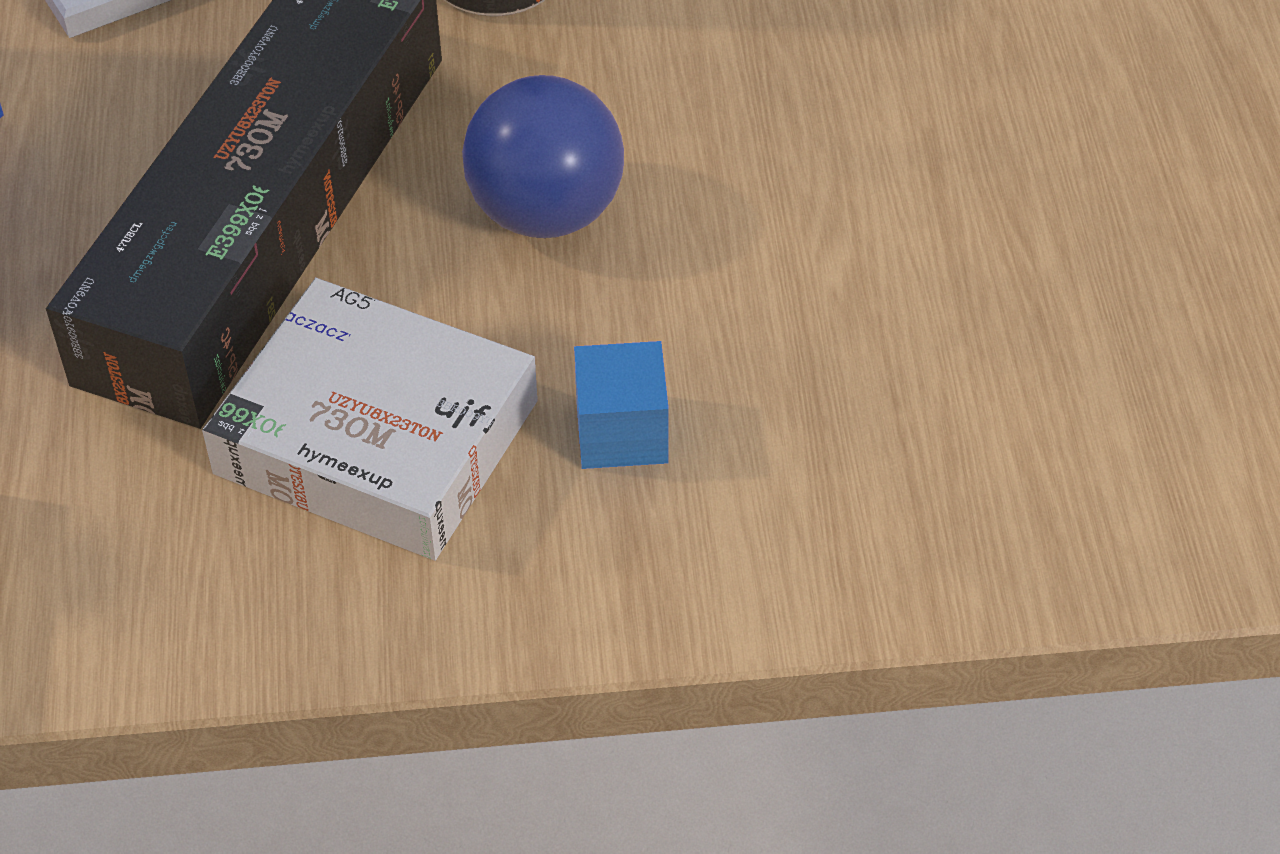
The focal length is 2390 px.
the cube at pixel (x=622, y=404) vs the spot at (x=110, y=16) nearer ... The cube at pixel (x=622, y=404).
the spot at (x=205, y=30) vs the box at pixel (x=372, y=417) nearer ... The box at pixel (x=372, y=417).
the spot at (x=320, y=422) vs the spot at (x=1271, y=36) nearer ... The spot at (x=320, y=422).
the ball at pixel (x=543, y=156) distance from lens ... 81.1 cm.
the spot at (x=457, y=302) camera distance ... 83.5 cm.
